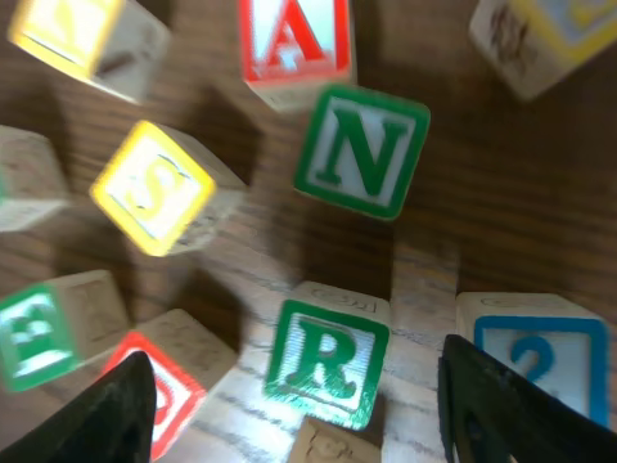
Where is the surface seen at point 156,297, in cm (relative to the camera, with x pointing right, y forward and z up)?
(-5.8, 15.5, -2.5)

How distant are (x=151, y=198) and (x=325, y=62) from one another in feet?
0.206

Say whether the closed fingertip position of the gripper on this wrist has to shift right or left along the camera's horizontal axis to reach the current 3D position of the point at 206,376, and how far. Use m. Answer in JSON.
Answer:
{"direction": "left", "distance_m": 0.026}

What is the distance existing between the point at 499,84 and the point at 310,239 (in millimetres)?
76

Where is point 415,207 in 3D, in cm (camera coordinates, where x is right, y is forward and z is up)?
(3.4, 13.6, 0.8)

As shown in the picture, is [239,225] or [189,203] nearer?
[189,203]

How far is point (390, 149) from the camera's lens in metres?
0.108

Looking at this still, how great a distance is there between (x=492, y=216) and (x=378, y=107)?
0.054 meters

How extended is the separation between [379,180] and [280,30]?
0.160 feet

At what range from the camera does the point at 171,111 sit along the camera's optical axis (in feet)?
0.493

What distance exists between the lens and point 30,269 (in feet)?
0.540

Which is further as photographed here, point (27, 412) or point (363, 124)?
point (27, 412)

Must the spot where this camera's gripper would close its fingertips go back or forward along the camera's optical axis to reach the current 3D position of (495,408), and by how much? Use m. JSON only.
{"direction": "back", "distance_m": 0.022}

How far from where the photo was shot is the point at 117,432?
0.074 m

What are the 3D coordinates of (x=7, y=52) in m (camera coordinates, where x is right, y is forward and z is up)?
(-0.124, 0.163, 0.074)

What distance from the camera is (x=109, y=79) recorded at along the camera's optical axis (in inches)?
5.23

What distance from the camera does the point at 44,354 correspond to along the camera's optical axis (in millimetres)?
130

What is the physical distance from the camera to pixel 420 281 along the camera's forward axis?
13.7 cm

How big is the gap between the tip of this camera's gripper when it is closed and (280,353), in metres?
0.021

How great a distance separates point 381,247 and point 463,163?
37mm

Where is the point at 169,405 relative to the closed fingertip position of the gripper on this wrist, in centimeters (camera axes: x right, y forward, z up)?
(-3.6, 2.7, -1.7)

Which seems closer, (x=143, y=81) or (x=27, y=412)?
(x=143, y=81)

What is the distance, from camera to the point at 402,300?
0.454 ft

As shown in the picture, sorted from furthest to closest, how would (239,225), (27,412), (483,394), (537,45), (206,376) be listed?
(27,412) > (239,225) > (206,376) > (537,45) > (483,394)

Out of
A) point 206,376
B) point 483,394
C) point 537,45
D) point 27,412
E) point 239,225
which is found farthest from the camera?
point 27,412

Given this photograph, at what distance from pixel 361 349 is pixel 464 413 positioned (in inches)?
1.24

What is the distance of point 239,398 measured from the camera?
0.493 feet
